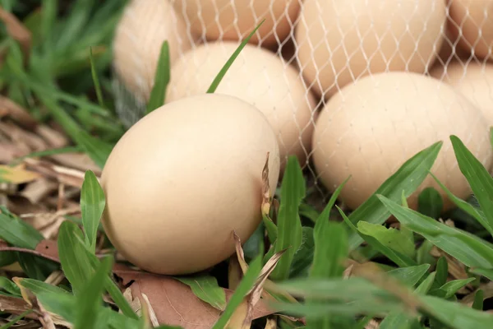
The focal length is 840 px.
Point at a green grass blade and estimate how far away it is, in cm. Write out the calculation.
Pixel: (288, 218)
Edges: (282, 279), (295, 157)
Span in the image = sqrt((295 - 282)^2 + (279 - 157)^2) = 123 px
Actual span ≈ 3.3 cm
Depth = focal length * actual span / span in the image = 840 * 3.3 / 123 = 22.5 cm
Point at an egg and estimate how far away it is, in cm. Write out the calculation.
Pixel: (188, 183)
Edges: (124, 257), (254, 107)
Span in the image = sqrt((254 - 124)^2 + (257 - 107)^2) = 198 px
Actual span ≈ 5.3 cm
Depth = focal length * actual span / span in the image = 840 * 5.3 / 198 = 22.5 cm
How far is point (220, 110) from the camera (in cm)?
23.3
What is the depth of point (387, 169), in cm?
24.9
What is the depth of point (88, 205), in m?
0.232
